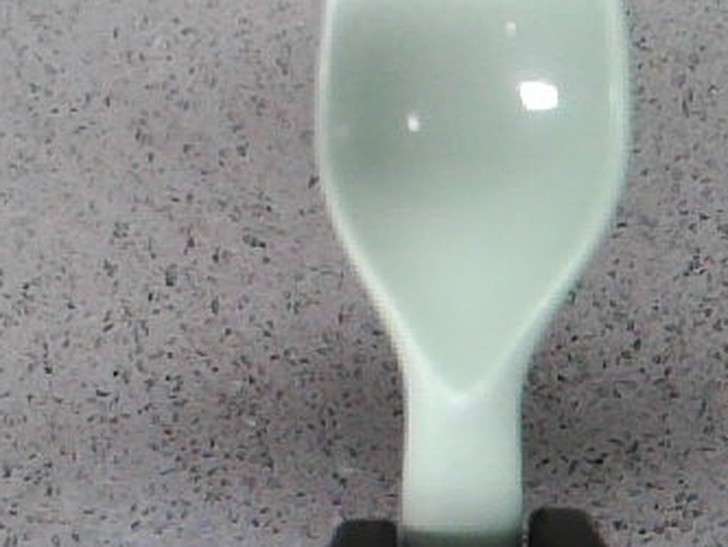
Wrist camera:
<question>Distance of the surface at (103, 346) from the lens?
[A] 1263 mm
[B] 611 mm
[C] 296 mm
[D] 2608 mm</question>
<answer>C</answer>
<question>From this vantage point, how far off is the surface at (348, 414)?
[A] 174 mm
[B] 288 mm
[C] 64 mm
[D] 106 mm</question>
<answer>B</answer>
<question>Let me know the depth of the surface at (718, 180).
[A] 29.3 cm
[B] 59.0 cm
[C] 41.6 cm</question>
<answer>A</answer>
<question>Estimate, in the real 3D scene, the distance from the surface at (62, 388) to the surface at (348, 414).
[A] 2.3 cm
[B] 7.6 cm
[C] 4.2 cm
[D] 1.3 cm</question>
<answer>B</answer>
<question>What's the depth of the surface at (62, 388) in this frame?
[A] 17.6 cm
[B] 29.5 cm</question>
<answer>B</answer>
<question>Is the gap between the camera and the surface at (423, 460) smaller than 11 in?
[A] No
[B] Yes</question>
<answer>B</answer>
